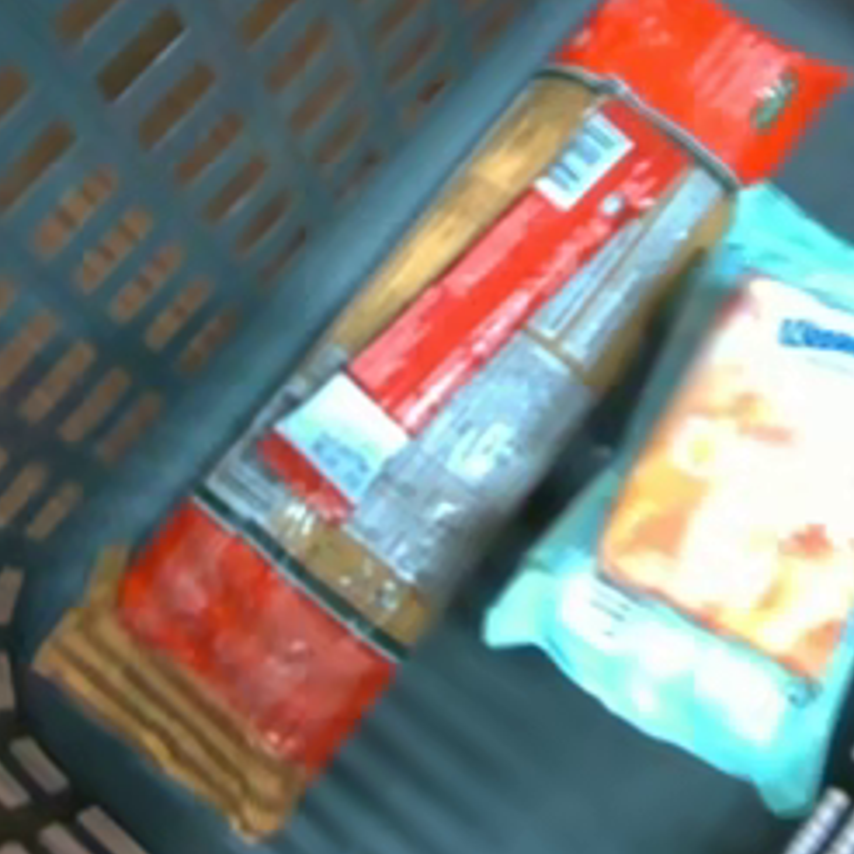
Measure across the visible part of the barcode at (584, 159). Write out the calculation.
True span: about 3.1 cm
Edge pixels: (547, 197), (613, 130)
Span in pixels = sqrt((613 - 547)^2 + (197 - 130)^2) = 94 px
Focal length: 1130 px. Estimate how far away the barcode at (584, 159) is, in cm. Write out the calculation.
Distance = focal length * true span / span in pixels = 1130 * 3.1 / 94 = 37.3 cm
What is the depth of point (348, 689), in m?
0.332
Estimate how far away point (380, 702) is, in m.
0.350
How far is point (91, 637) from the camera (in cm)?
33.8
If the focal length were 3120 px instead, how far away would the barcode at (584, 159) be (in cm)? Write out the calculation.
Distance = focal length * true span / span in pixels = 3120 * 3.1 / 94 = 102.9 cm
